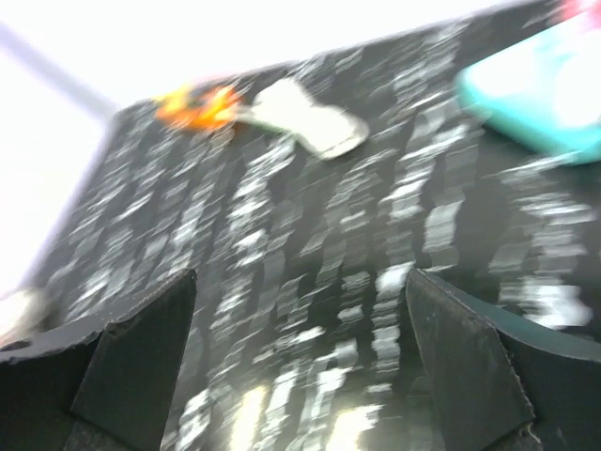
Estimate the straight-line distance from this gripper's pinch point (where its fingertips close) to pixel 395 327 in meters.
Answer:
0.204

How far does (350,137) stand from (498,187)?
6.82 inches

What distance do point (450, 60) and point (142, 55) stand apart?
572mm

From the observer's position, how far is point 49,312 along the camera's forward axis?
2.057ft

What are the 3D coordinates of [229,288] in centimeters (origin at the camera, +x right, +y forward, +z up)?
(-9.0, 44.2, -7.1)

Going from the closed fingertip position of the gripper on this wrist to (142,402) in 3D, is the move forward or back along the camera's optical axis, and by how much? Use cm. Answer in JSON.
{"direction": "back", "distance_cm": 4.9}

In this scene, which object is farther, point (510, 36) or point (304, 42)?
point (304, 42)

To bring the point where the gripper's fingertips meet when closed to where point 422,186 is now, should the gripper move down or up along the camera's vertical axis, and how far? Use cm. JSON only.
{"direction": "up", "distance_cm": 6.3}

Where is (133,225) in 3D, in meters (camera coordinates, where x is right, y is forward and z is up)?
(-0.286, 0.615, 0.006)

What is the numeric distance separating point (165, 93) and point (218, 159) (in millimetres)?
337

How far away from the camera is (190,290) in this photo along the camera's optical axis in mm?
141

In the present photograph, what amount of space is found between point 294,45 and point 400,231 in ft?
1.242

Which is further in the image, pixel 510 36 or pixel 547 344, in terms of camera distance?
pixel 510 36

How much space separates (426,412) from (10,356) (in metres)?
0.288

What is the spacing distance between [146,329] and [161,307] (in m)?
0.011

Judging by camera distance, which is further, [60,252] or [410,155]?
[60,252]

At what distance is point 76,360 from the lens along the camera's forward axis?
0.235 ft

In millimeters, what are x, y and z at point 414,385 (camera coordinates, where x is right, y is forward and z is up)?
(89, 295, -126)

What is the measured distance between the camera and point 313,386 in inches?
13.25

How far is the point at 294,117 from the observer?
1.599ft

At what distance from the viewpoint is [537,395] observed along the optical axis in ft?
0.218

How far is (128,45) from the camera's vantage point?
684 mm

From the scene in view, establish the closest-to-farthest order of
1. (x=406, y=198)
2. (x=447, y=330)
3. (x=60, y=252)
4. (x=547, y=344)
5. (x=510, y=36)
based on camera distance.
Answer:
1. (x=547, y=344)
2. (x=447, y=330)
3. (x=406, y=198)
4. (x=510, y=36)
5. (x=60, y=252)

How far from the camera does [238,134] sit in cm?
58.2

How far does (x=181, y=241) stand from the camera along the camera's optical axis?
0.530 metres

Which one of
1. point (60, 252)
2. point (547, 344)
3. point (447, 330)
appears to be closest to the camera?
point (547, 344)

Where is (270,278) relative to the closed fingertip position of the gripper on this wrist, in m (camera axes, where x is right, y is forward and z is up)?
(-0.036, 0.269, -0.036)
